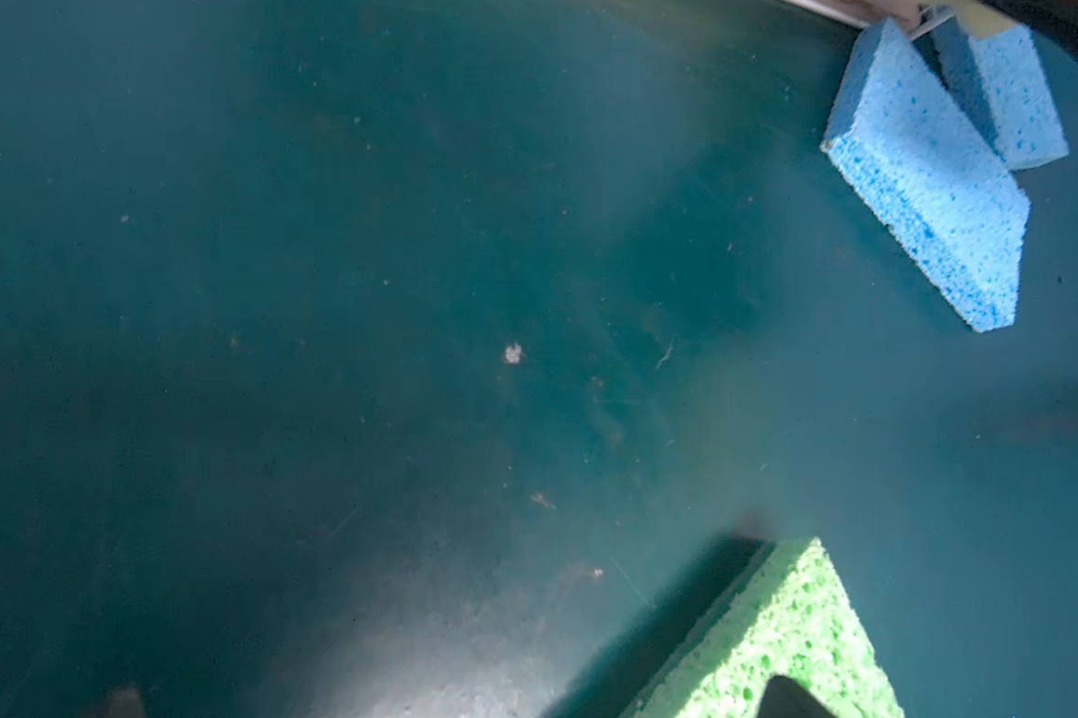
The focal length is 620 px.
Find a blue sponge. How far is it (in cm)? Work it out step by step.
Pixel: (907, 149)
Endpoints: (846, 70), (1017, 291)
Size in pixels = √((1017 - 846)² + (291 - 70)²) = 279 px
True size ≈ 12.2 cm
Depth = focal length · true size / size in pixels = 620 · 12.2 / 279 = 27.1 cm
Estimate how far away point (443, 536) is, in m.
0.155
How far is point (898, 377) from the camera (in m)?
0.251
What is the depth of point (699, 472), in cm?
19.6
